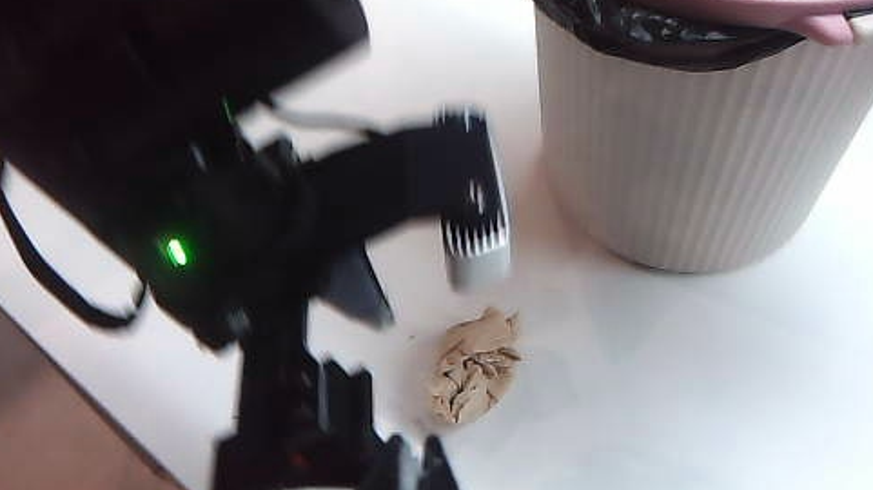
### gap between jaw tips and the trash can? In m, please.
0.323

